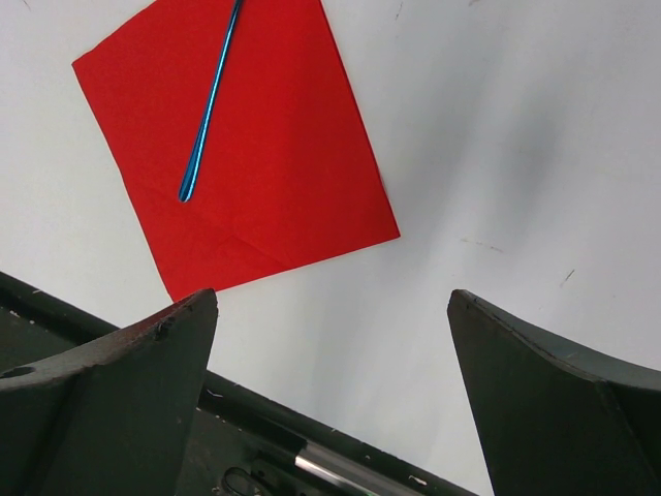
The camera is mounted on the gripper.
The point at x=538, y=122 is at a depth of 21.1 centimetres.
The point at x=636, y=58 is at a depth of 18.9 centimetres.
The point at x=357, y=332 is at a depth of 28.4 centimetres.
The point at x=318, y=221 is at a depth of 27.0 centimetres.
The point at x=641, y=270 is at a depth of 21.1 centimetres.
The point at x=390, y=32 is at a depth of 22.4 centimetres.
